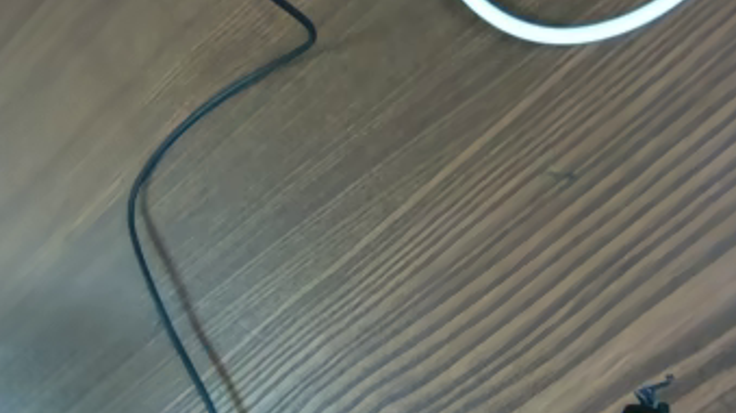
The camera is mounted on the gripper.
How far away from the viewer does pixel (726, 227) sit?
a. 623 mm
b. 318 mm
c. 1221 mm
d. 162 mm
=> b
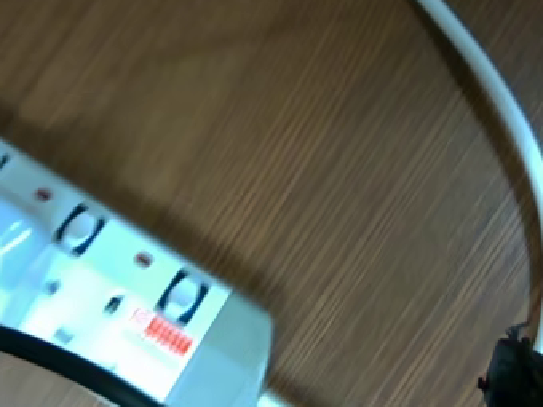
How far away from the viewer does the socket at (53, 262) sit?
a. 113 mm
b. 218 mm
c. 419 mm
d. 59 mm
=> b
